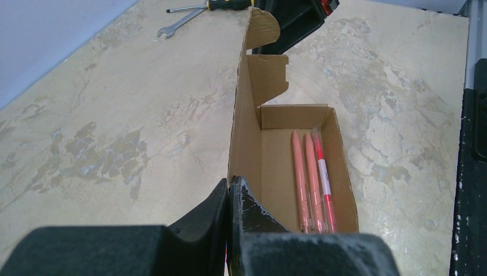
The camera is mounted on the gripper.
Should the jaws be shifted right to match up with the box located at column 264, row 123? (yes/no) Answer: yes
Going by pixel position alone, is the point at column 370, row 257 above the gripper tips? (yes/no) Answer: no
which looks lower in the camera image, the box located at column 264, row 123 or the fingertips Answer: the fingertips
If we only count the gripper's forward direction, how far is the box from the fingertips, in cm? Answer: 17.5
